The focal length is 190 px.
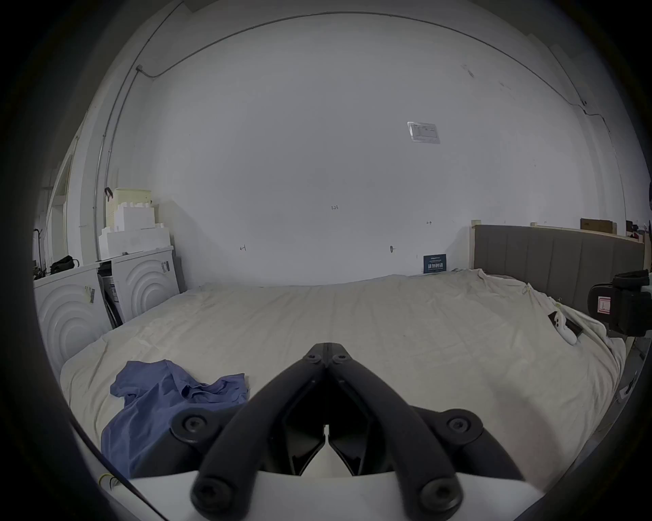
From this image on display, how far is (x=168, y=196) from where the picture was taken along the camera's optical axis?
120.4cm

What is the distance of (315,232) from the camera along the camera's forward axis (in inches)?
46.39

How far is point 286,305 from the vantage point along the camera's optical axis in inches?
32.67

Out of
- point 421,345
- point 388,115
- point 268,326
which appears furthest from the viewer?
point 388,115

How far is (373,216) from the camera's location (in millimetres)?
1137

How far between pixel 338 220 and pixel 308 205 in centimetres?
20.6

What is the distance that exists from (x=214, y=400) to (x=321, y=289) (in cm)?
77.9

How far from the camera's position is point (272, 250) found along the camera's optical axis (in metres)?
1.216

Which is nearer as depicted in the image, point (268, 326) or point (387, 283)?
point (268, 326)

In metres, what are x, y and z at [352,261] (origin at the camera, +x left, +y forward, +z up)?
(-0.161, 1.189, 0.000)

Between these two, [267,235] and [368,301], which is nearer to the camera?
[368,301]

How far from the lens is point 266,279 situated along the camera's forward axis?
1.250 metres

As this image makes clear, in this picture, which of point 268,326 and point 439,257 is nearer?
point 268,326

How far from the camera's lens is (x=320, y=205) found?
1149 mm

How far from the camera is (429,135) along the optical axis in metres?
1.004

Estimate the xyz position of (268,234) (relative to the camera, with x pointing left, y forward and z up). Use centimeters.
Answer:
(37.6, 120.2, 17.4)

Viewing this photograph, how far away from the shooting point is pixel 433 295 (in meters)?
0.755

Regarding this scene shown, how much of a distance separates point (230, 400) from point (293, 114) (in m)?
1.484

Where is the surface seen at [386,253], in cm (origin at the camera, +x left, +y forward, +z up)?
(-37.5, 116.7, 4.7)

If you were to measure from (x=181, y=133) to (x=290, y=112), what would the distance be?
1.013 meters

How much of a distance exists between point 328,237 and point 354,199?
283 mm

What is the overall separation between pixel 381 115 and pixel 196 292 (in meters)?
1.690

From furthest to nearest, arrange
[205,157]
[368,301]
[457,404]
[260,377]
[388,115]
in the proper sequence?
1. [205,157]
2. [388,115]
3. [368,301]
4. [260,377]
5. [457,404]
